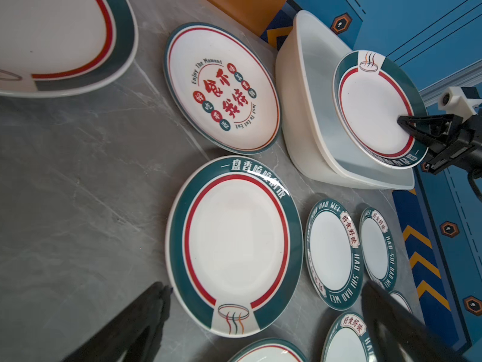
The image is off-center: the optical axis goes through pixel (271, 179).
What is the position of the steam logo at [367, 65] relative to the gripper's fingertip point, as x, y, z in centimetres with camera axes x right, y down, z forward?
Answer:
(18.1, -23.5, 26.2)
